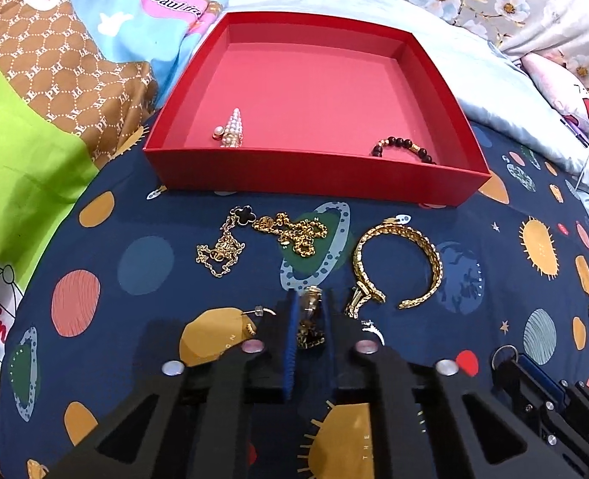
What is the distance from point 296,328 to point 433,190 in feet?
0.457

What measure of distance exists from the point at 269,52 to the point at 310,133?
0.152 m

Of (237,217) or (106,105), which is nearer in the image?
(237,217)

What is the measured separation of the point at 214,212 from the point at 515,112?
49.2cm

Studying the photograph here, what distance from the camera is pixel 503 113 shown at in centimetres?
26.2

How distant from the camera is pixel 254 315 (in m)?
0.135

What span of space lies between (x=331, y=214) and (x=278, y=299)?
0.067m

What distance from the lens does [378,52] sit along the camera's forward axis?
0.268 m

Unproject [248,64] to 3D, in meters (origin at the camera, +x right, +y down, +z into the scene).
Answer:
(-0.055, -0.195, 0.244)

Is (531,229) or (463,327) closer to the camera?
(463,327)

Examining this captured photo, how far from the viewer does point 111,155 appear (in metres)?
0.209

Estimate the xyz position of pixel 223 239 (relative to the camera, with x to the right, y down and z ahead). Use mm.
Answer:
(-44, 0, 158)

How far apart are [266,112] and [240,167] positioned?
0.093 meters

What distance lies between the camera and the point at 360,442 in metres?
0.100

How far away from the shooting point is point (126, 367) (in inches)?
4.29

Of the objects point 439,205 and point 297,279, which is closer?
point 297,279

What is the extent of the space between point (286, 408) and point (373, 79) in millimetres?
313

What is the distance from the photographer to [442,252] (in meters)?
0.161

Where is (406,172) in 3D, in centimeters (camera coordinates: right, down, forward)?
(7.0, -4.2, 14.9)

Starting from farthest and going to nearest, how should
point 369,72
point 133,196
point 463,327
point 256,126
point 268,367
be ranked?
point 369,72 > point 256,126 > point 133,196 > point 463,327 > point 268,367

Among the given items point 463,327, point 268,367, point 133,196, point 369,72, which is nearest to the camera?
point 268,367

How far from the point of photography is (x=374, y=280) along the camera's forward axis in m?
0.150

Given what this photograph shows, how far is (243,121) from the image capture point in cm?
20.9
